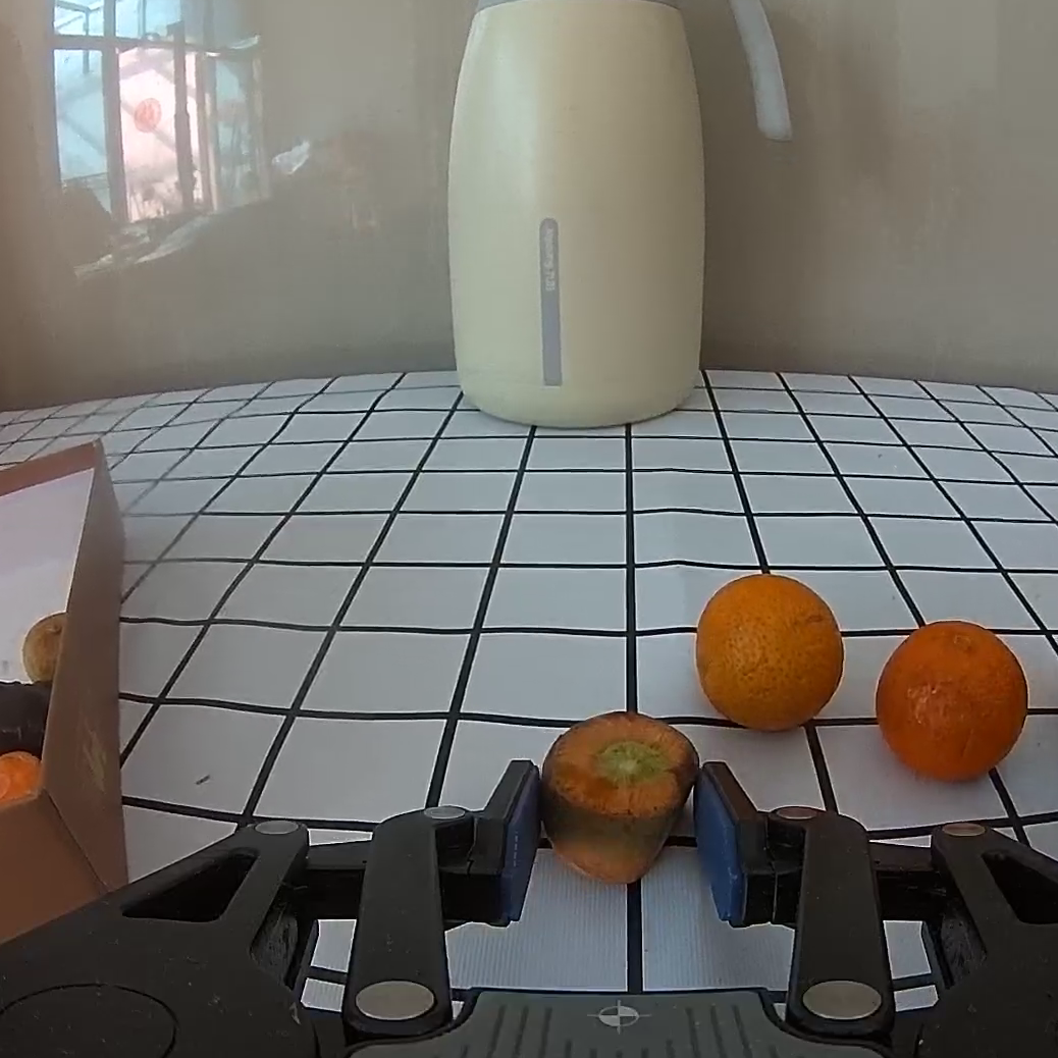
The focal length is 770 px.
**Determine whether the carrot stub is narrower than 46mm. Yes or no?**
Yes

**How far apart are the cream jug at (575, 228) and the carrot stub at (618, 796) in real space, point to point? Measure in millimetres. Answer in a sentence.**
I'd say 270mm.

**depth from camera for the carrot stub
Measure in millimetres. Tell me briefly.**
Somewhere near 134mm.

**What distance is the cream jug from the camera at? Measure in millimetres. Answer in a sentence.**
The cream jug sits about 313mm away.

**Find the depth of the open brown box. Measure in millimetres. Answer in a sentence.**
It's 151mm away.

